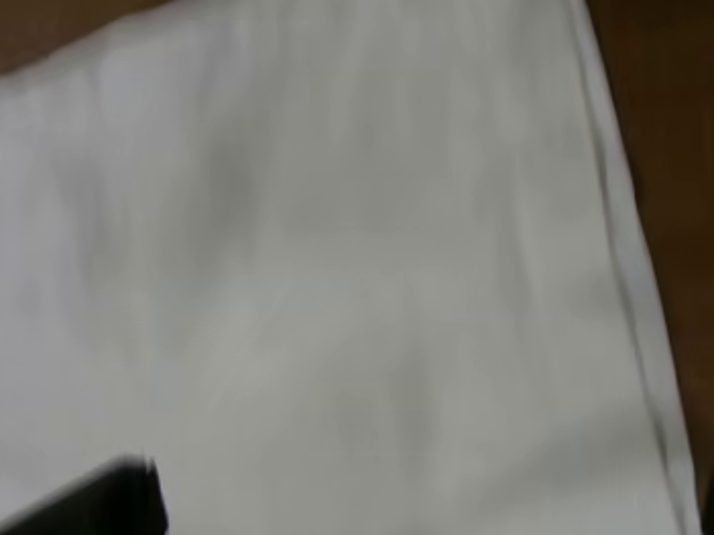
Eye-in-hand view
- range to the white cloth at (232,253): 22 cm
